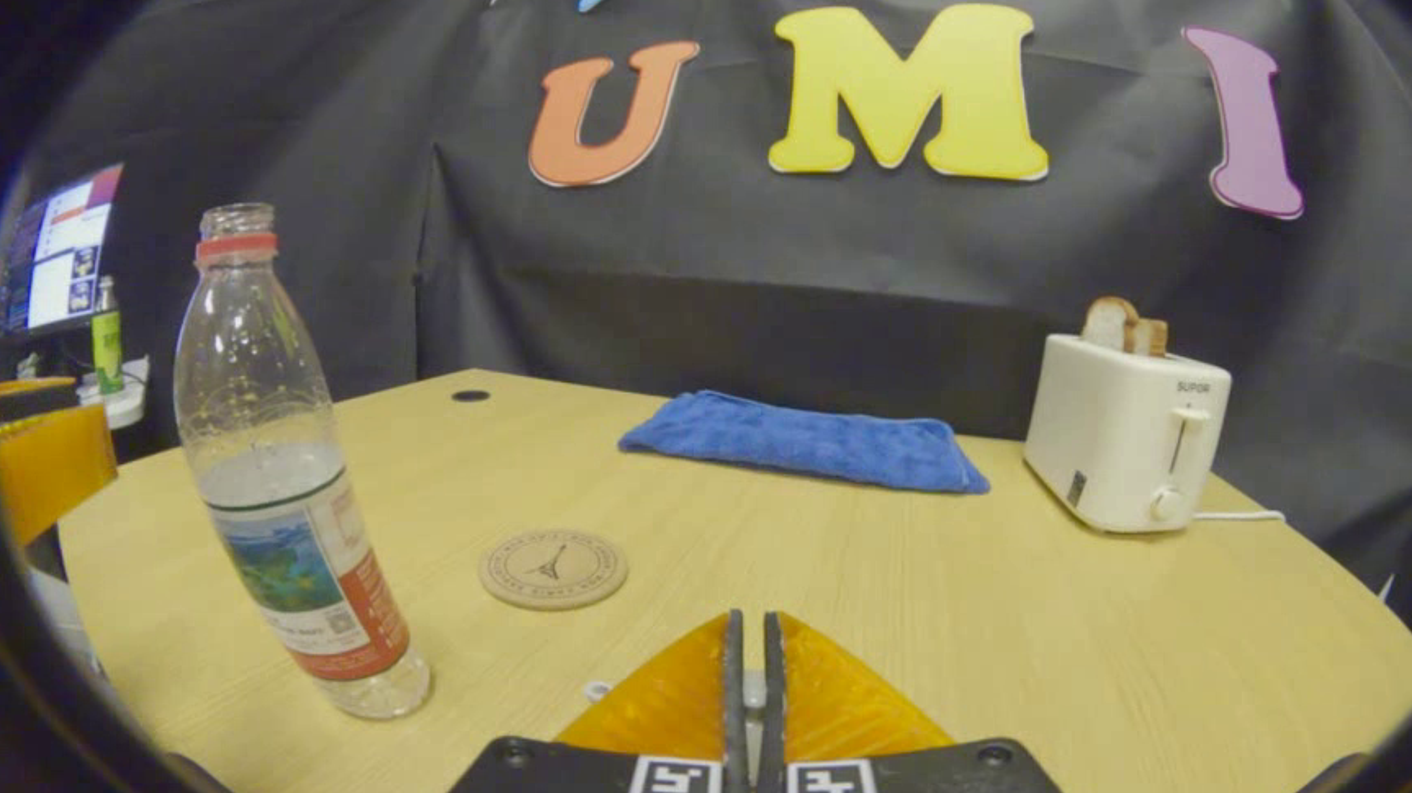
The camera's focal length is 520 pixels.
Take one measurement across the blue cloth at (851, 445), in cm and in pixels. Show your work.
Actual size ≈ 35.0 cm
Endpoints: (648, 420), (968, 460)
Size in pixels = √((968 - 648)² + (460 - 420)²) = 322 px
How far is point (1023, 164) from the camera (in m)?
0.510
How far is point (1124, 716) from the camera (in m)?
0.158
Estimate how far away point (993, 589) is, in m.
0.294
